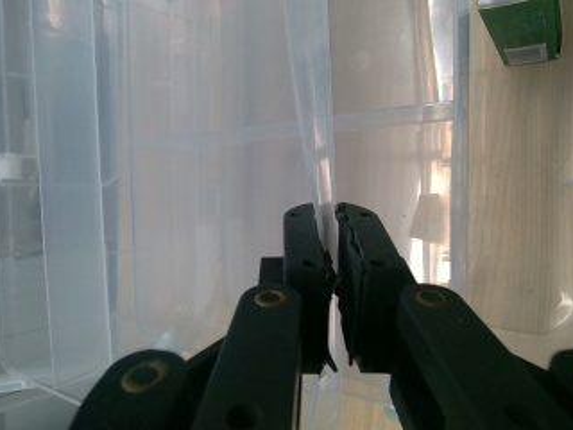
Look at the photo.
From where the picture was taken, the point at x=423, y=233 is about 10.6 inches away.
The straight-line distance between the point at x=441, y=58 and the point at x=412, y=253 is 5.2 inches.
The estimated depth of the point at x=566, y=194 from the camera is 8.7 inches.
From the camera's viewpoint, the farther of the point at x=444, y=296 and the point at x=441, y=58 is the point at x=441, y=58.
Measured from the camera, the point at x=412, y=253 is 10.8 inches away.
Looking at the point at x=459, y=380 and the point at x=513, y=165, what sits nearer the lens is the point at x=459, y=380.
